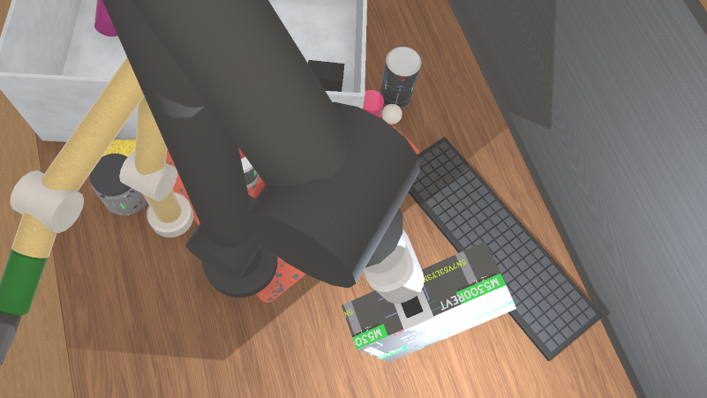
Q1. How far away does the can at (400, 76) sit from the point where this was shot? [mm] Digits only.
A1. 1150

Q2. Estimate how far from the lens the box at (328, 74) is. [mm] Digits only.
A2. 1224

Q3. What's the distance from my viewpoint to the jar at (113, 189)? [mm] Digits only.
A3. 1041

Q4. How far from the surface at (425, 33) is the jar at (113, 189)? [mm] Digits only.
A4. 718

